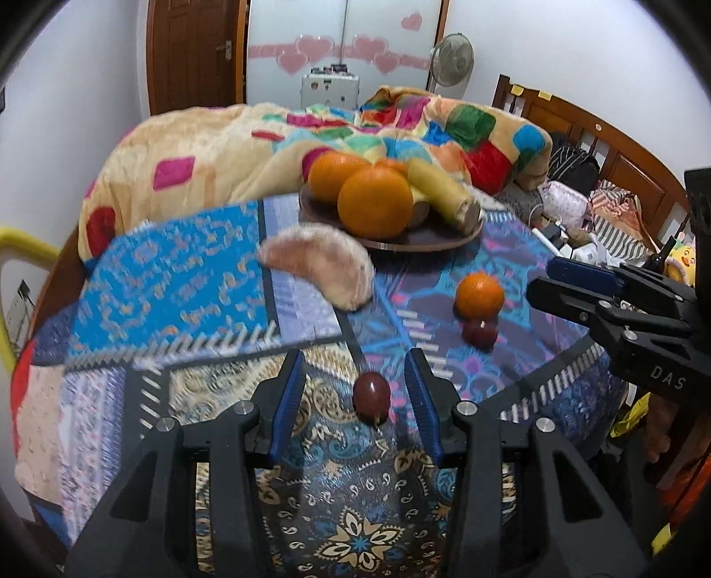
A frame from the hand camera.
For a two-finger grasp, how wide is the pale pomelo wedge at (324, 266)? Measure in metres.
roughly 0.046 metres

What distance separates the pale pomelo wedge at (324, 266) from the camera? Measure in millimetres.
The depth is 199 millimetres.

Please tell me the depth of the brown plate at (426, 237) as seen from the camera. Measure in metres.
0.251 metres or so.

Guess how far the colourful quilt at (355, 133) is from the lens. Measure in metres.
The colourful quilt at (355, 133) sits about 0.611 metres away.

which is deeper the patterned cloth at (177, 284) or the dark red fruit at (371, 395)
The patterned cloth is the farther one.

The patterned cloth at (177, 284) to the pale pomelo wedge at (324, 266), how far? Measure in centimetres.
Roughly 12.6 centimetres in a straight line.

